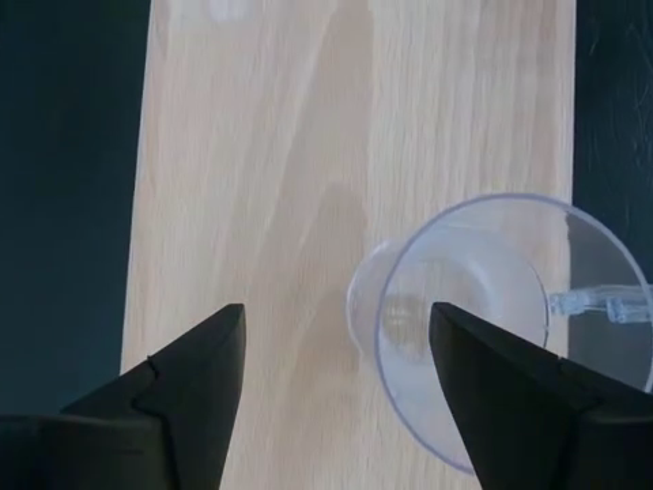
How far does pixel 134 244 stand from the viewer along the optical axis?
195mm

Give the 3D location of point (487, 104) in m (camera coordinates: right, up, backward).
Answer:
(0.075, 0.066, -0.211)

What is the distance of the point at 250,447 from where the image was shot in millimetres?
191

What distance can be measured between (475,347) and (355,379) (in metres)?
0.120

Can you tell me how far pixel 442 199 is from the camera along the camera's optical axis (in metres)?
0.206

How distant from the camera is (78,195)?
24.1cm

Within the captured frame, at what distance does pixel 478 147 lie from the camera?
0.686 ft

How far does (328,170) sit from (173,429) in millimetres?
158

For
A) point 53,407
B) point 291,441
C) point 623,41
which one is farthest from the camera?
point 623,41

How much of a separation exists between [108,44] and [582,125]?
0.277m

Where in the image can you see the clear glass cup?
(501, 320)

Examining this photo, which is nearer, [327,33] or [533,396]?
[533,396]

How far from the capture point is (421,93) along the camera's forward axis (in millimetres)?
210

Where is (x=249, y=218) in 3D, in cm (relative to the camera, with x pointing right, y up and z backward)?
(-3.5, 1.2, -19.9)

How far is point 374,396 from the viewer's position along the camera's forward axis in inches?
7.71

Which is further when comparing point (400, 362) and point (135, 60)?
point (135, 60)

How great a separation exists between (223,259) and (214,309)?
0.90 inches

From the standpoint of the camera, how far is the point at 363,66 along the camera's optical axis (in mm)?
210
